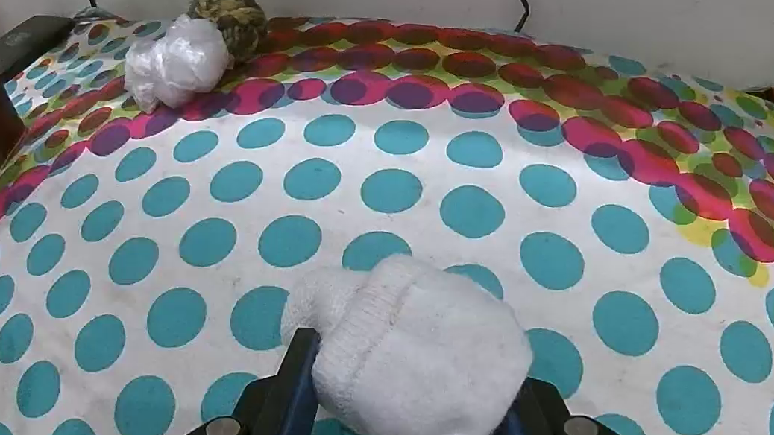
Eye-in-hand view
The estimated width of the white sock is 43 mm.
